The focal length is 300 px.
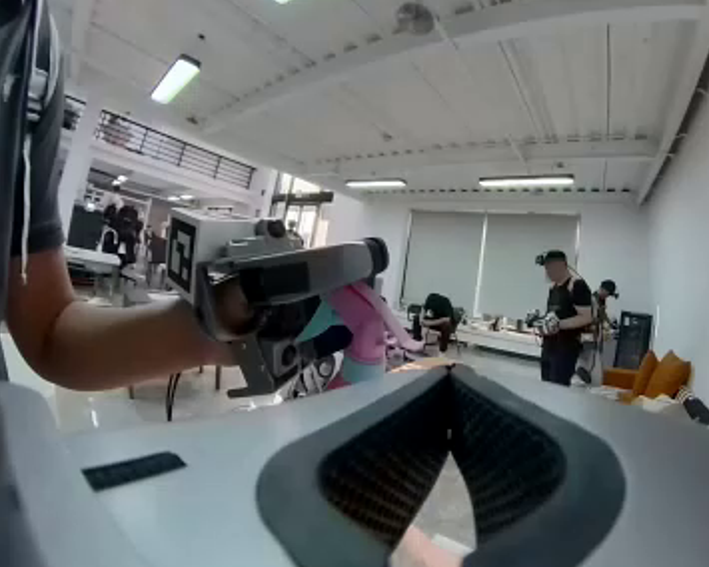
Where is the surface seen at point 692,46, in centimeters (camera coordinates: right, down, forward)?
(169.6, -119.5, 59.1)

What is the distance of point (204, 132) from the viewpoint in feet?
12.975

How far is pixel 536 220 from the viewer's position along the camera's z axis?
401.4cm

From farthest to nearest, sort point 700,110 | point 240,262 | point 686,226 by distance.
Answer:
point 686,226
point 700,110
point 240,262

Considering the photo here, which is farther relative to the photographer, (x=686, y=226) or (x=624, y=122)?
(x=624, y=122)

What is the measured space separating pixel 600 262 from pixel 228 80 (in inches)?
207.21

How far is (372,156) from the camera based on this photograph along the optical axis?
4156mm

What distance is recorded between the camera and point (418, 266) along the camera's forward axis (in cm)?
519.0

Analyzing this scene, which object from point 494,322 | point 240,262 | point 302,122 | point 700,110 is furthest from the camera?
point 494,322

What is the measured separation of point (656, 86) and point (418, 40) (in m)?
1.811

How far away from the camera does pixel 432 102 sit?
239.4 cm

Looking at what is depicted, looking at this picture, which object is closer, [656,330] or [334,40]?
[334,40]

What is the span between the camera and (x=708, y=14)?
1.214 ft

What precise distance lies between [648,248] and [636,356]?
1.647 metres

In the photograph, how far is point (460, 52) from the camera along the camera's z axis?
1.611m

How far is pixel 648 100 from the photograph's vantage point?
1285mm

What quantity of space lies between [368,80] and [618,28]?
2.016 m

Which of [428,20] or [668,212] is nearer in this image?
[428,20]

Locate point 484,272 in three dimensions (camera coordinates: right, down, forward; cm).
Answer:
(204.9, -12.3, 455.6)

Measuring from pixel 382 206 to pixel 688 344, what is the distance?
508.5 cm

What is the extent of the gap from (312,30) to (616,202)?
4.473 metres

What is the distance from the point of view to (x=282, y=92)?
248.2 cm

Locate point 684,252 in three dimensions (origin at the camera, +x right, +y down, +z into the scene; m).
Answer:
(2.626, -0.098, 1.515)
